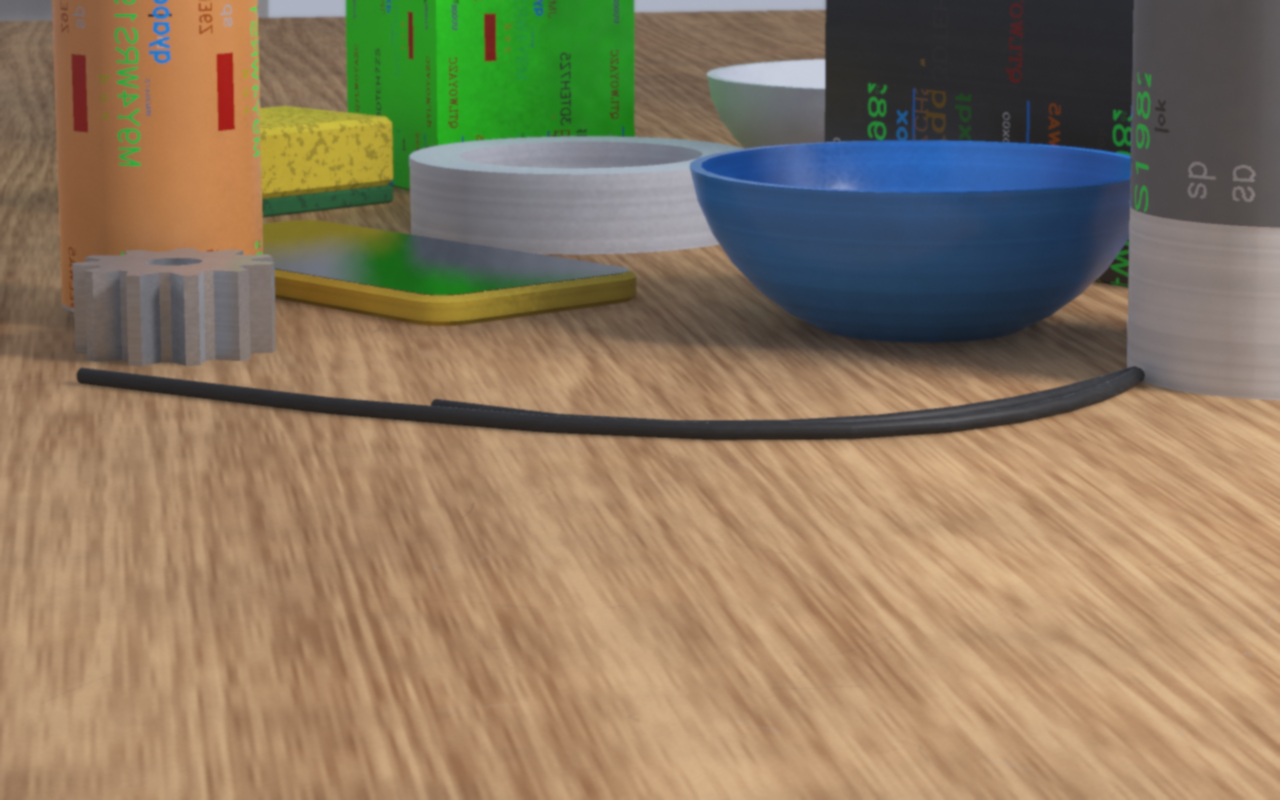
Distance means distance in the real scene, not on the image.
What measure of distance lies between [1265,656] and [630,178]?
1.634 ft

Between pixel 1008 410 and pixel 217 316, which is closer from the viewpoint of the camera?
pixel 1008 410

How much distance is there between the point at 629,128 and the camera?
4.028 feet

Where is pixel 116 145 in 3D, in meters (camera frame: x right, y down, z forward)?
(-0.134, -0.065, 0.912)

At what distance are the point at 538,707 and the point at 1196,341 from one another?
12.27 inches

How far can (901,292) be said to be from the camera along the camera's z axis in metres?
0.88

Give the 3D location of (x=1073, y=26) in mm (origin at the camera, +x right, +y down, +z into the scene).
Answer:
(121, -105, 998)

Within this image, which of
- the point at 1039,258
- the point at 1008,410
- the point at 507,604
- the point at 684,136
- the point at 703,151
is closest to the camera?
the point at 507,604

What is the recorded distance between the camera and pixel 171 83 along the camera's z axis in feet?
2.98

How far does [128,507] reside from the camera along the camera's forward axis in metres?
0.71

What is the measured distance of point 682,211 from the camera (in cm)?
107.1

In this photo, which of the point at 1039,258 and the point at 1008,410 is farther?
the point at 1039,258

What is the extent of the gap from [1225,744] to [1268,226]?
0.976ft

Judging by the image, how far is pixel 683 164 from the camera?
1083 mm

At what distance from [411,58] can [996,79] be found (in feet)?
0.84

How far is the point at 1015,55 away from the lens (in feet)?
3.34

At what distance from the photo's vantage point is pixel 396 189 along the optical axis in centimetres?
122.4

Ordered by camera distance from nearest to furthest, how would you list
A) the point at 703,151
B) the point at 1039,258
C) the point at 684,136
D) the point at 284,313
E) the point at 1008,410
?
the point at 1008,410 → the point at 1039,258 → the point at 284,313 → the point at 703,151 → the point at 684,136

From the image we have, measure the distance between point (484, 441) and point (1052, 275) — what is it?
18.0cm

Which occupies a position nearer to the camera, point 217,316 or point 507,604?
point 507,604

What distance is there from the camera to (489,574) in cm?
64.8

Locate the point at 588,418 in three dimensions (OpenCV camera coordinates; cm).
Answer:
(-1.1, 0.4, 77.9)

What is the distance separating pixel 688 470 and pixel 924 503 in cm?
5.8
